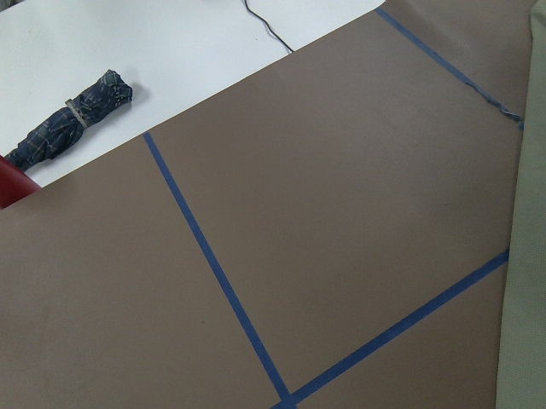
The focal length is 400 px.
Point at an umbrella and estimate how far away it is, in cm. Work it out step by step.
Location: (61, 129)
Opposite edges: (58, 110), (79, 137)
Size in the image = √((79 − 58)² + (137 − 110)²) = 34 px
Physical size ≈ 5.7 cm
Distance from the camera = focal length × physical size / size in the image = 400 × 5.7 / 34 = 67.1 cm
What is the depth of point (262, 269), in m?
0.444
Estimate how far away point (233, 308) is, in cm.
42.9
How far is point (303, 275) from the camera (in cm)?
43.4
